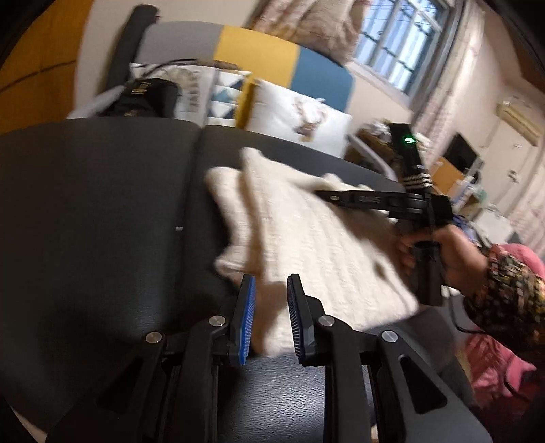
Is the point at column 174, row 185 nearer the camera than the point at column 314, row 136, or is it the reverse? The point at column 174, row 185
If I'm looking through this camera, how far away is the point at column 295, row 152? 0.457m
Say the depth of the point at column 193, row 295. 0.159m
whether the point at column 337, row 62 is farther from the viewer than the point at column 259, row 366 Yep
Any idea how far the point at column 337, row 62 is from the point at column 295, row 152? 0.891m
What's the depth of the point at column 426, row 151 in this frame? 1.330m
